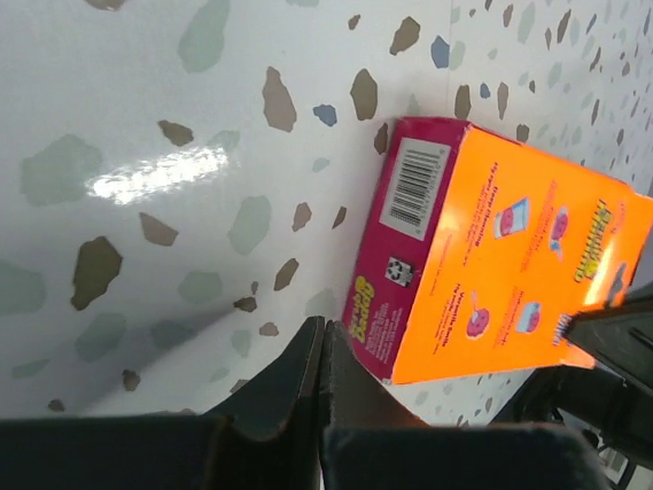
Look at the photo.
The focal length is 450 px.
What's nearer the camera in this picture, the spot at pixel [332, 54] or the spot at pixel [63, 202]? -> That would be the spot at pixel [63, 202].
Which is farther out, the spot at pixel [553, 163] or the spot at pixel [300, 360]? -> The farther one is the spot at pixel [553, 163].
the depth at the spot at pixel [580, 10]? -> It's about 27.4 cm away.
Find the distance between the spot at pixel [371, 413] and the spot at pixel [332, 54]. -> About 12.3 cm, straight-line.
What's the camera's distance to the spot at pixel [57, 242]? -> Estimated at 11.4 cm.
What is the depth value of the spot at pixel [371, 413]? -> Roughly 7.4 cm from the viewpoint.
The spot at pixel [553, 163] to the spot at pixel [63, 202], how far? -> Around 17.4 cm.
